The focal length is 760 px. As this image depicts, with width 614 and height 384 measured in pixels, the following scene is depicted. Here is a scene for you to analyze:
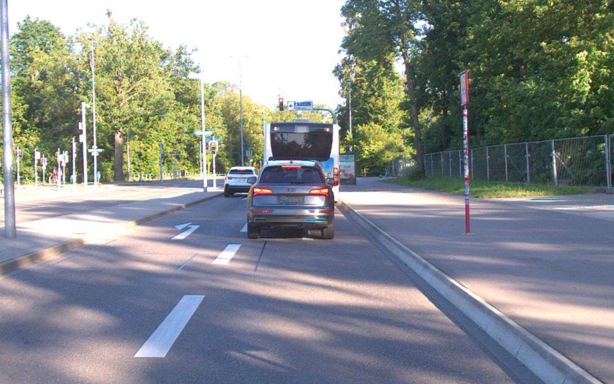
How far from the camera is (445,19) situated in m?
53.0

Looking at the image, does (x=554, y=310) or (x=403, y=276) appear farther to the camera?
(x=403, y=276)

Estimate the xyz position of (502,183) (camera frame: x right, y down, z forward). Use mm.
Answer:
(8650, -355, 33500)

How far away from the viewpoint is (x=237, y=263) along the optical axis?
12.2m

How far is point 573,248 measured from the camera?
11878 millimetres

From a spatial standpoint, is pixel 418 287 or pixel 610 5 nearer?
pixel 418 287

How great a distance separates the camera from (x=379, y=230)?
17139 millimetres

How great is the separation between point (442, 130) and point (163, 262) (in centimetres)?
5643

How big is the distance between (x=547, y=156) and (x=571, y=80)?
16.2ft

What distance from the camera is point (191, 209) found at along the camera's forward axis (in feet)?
89.6

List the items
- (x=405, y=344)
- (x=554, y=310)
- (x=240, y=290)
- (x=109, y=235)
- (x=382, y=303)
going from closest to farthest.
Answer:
(x=405, y=344) → (x=554, y=310) → (x=382, y=303) → (x=240, y=290) → (x=109, y=235)

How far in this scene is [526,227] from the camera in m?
15.5

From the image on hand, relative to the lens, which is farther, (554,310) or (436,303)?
(436,303)

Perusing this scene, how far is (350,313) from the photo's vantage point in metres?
8.08

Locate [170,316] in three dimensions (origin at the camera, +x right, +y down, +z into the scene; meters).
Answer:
(-1.41, 1.22, 7.87)

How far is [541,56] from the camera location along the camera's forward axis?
35124mm

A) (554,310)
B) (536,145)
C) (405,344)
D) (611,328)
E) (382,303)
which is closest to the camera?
(611,328)

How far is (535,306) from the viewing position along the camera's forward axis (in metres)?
7.41

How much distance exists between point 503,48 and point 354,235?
28979 millimetres

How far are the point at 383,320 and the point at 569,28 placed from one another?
3011cm

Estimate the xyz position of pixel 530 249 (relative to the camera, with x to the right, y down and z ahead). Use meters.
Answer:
(3.50, 0.86, 11.94)

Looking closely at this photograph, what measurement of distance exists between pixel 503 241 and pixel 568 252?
186cm

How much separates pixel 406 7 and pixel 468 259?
42.3m
